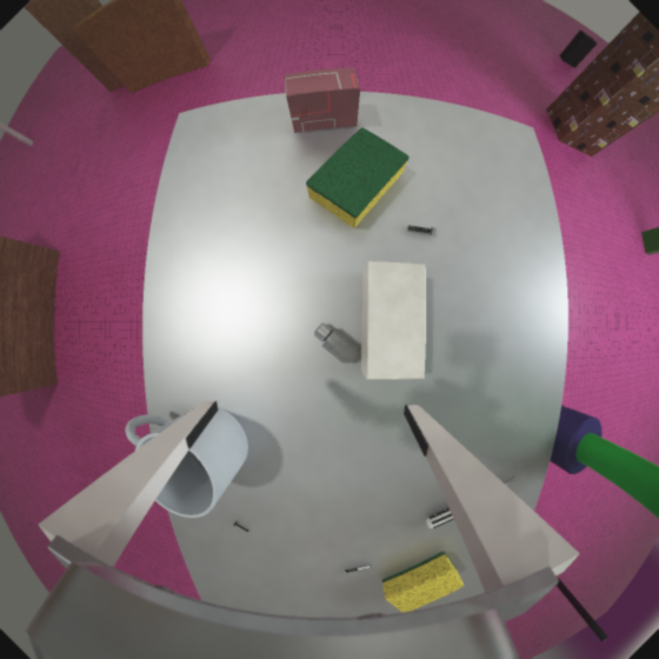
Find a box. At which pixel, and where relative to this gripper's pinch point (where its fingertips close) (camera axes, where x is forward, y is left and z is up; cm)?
(393, 320), offset (8.2, -6.3, 5.0)

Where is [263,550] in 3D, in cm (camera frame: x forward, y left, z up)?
(28.3, 9.0, -29.8)

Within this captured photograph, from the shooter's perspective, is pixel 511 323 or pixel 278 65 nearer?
pixel 511 323

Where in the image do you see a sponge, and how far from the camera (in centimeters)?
[357,177], 24.0 centimeters

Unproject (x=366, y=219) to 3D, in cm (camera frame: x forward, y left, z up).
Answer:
(27.4, -3.9, 11.6)

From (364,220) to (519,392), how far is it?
27.0 cm

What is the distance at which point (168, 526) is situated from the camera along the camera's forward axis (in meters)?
0.993

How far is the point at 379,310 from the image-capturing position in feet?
0.730

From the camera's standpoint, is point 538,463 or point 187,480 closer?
point 187,480

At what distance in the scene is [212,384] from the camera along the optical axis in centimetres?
28.1

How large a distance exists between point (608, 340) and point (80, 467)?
3.027 meters

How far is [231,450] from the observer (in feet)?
0.775

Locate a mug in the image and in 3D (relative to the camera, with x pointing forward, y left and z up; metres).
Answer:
(191, 476), at (0.253, 0.155, -0.164)

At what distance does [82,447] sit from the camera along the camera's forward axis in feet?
3.289

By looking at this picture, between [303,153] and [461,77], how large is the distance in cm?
151.7

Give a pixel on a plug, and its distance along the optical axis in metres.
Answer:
(337, 344), 0.254 metres

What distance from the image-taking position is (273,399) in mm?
279

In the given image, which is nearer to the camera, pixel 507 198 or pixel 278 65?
pixel 507 198

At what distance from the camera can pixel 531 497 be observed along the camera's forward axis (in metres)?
0.272

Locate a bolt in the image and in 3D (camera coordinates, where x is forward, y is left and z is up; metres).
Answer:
(423, 230), at (0.266, -0.098, 0.104)

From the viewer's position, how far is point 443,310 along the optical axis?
273 mm

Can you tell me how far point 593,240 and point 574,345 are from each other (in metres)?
0.584
